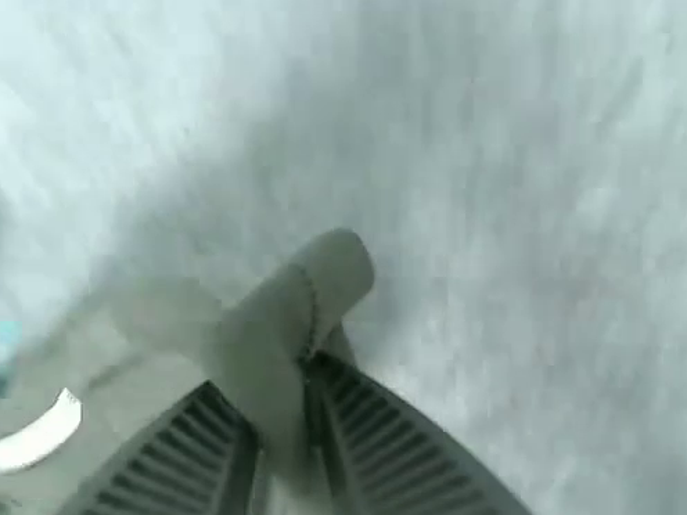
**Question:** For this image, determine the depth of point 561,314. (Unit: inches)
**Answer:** 9.1

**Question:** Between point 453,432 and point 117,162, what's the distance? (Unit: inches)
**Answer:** 6.9

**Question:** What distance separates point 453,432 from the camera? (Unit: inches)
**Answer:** 9.5

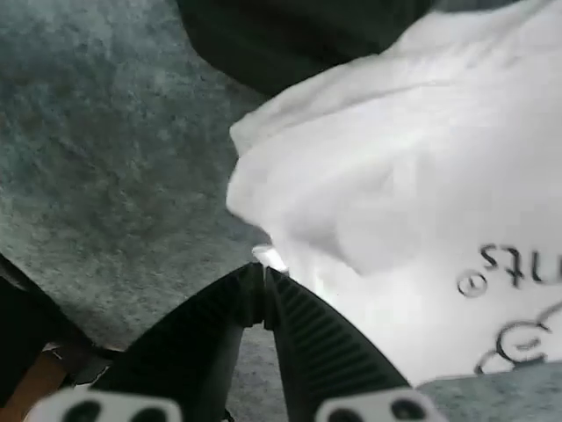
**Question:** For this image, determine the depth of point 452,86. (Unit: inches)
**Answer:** 5.3

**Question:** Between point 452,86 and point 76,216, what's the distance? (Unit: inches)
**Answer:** 6.6

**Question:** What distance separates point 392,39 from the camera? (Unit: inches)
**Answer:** 5.0

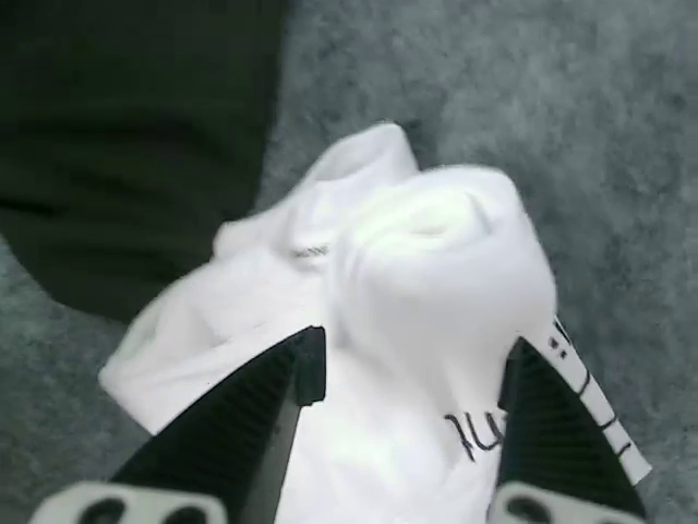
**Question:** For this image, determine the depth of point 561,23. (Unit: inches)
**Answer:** 6.0

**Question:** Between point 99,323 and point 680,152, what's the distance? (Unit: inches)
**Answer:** 8.4

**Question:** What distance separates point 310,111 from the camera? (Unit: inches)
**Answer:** 6.2

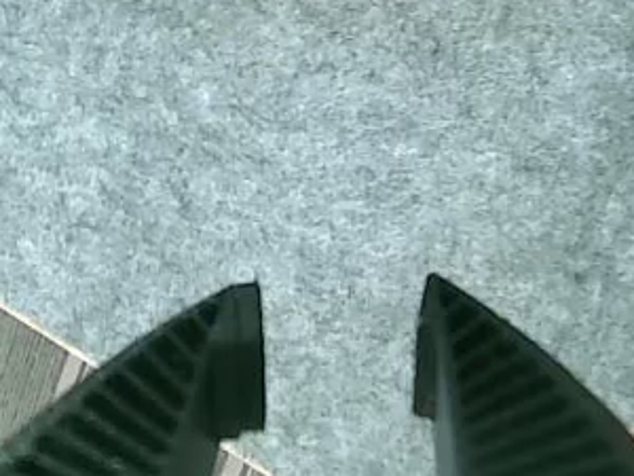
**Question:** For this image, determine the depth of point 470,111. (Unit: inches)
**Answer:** 8.5

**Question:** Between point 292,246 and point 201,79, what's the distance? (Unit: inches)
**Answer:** 1.9

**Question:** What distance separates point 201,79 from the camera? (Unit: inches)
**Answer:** 9.5

